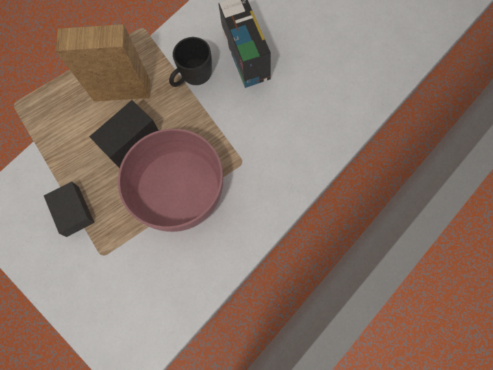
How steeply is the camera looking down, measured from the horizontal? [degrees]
around 72°
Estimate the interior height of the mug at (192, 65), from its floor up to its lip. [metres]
around 0.067 m
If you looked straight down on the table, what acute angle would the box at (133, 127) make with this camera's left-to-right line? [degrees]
around 45°
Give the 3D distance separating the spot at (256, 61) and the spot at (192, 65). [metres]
around 0.176 m
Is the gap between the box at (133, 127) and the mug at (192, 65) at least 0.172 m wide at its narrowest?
no
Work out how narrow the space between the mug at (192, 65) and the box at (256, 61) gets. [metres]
around 0.048 m
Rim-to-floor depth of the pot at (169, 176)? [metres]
around 0.078 m
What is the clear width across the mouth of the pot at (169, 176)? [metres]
around 0.194 m
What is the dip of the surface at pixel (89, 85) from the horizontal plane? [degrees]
around 90°
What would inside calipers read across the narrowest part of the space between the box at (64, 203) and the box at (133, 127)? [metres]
around 0.087 m
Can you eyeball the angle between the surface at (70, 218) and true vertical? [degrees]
around 90°
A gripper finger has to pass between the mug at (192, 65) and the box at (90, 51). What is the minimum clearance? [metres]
around 0.054 m
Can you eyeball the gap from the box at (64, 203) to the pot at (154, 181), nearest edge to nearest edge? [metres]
around 0.085 m
